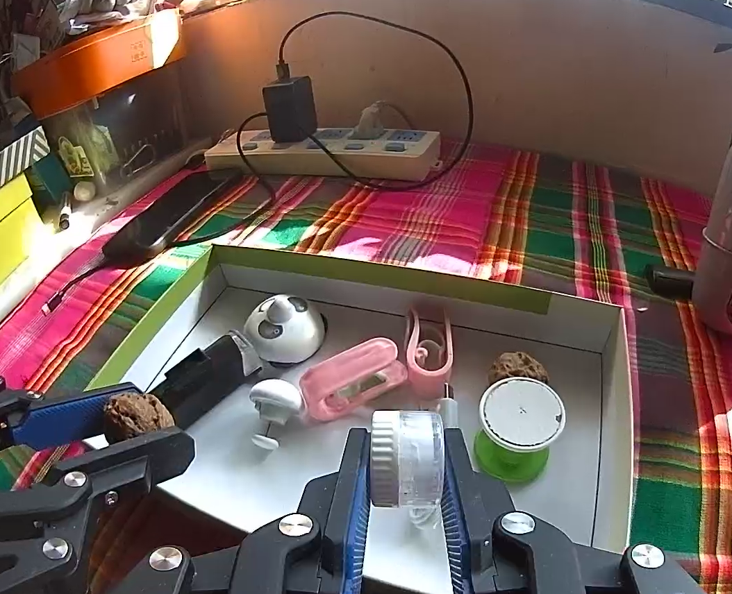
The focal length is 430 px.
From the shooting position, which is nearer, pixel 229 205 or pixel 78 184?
pixel 229 205

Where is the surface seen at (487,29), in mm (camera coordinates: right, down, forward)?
(118, -281, 367)

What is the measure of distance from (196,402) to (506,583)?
0.170 metres

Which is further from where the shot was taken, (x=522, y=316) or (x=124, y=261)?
(x=124, y=261)

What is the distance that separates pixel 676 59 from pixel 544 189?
0.210 meters

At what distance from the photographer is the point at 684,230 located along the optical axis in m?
0.299

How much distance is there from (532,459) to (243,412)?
13.8 cm

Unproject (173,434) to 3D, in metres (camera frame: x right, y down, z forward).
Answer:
(-0.065, 0.044, 0.127)

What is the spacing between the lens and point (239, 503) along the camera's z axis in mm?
165

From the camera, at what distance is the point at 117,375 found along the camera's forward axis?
19.5 centimetres

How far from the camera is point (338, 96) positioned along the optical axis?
48.5 centimetres

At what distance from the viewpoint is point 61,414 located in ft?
0.412

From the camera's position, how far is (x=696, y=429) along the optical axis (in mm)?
160

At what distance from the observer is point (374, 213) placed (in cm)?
33.7

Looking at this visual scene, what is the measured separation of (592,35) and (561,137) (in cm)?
12.2

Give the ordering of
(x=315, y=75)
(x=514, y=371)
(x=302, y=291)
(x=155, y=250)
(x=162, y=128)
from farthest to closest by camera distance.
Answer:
1. (x=162, y=128)
2. (x=315, y=75)
3. (x=155, y=250)
4. (x=302, y=291)
5. (x=514, y=371)

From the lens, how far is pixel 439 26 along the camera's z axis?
0.387 meters

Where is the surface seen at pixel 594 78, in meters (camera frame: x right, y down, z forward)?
(0.224, -0.229, 0.349)

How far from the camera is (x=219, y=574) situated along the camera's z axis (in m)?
0.066

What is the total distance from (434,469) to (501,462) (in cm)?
7.9

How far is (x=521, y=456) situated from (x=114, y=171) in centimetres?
56.9

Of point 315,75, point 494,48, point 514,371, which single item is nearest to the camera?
point 514,371
